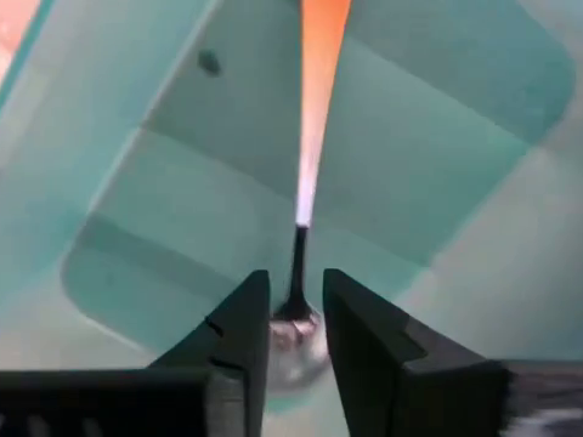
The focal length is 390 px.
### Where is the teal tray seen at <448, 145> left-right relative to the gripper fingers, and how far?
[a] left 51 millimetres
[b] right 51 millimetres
[b] right 51 millimetres

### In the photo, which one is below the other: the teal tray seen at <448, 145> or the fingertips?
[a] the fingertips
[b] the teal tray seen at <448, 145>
[a] the fingertips

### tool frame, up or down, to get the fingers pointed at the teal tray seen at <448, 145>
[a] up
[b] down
[a] up

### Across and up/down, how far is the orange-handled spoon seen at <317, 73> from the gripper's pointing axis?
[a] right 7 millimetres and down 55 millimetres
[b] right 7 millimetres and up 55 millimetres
[b] right 7 millimetres and up 55 millimetres

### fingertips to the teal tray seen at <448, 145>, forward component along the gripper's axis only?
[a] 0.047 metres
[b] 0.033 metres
[b] 0.033 metres

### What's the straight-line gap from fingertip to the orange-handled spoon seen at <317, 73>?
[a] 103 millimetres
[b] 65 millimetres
[b] 65 millimetres

